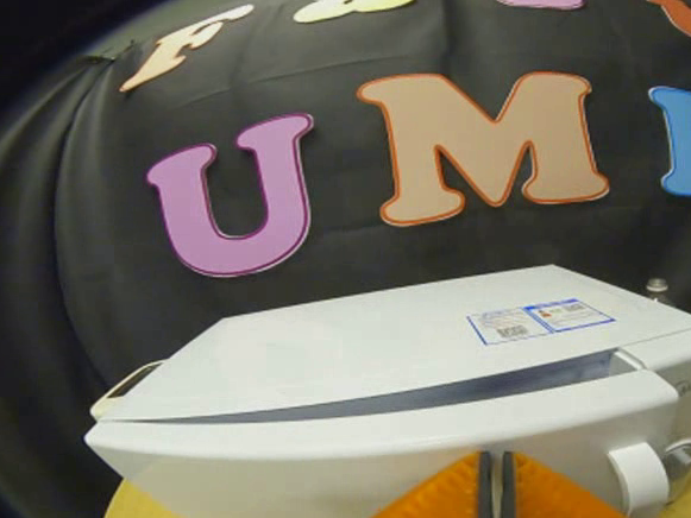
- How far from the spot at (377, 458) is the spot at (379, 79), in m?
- About 0.561 metres.
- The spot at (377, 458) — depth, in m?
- About 0.129 metres.
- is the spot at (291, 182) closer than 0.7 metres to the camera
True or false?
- True.
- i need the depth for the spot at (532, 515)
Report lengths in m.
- About 0.073 metres.
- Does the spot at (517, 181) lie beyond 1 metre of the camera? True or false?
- False.
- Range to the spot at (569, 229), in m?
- About 0.529 metres.
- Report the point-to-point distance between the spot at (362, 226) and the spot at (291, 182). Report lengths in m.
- About 0.133 metres.
